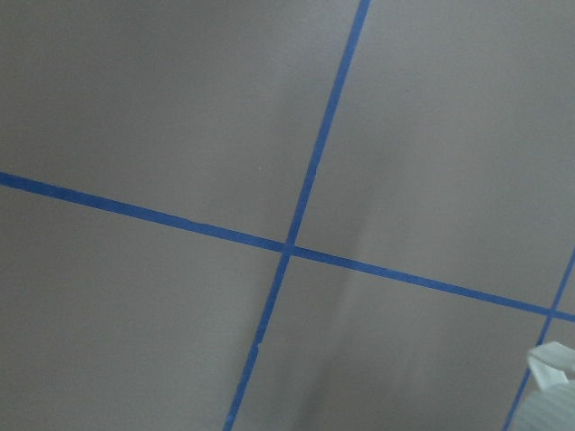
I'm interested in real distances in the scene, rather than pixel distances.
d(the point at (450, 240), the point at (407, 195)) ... 8.2 centimetres.
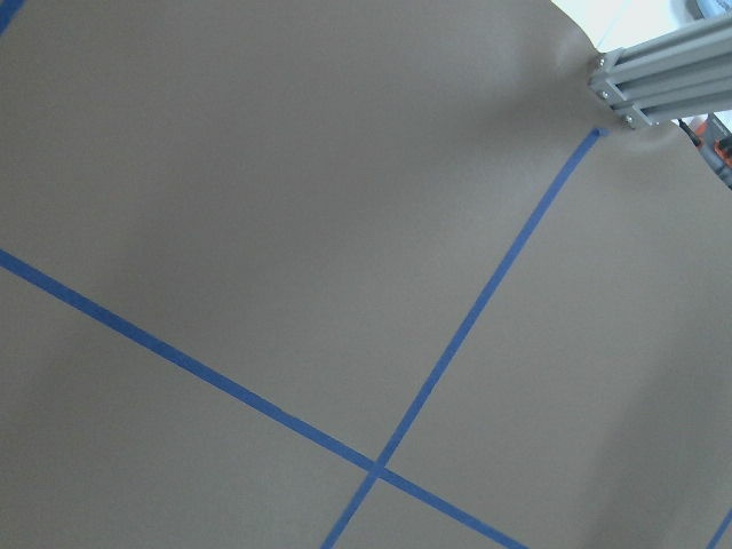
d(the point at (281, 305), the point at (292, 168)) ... 10.5 centimetres.
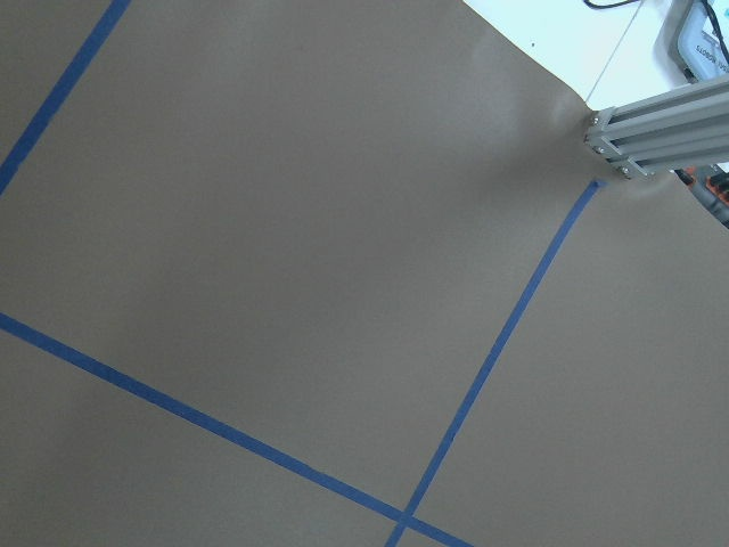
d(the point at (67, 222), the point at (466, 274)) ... 31.3 centimetres.
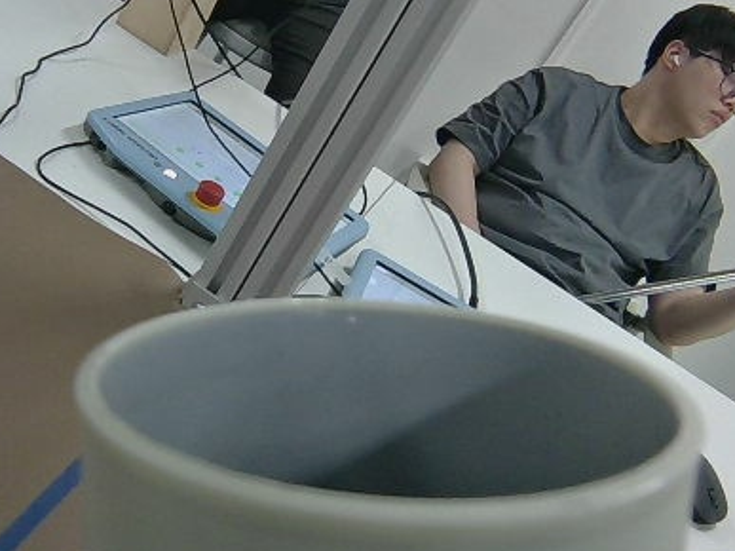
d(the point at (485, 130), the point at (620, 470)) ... 160.6 centimetres.
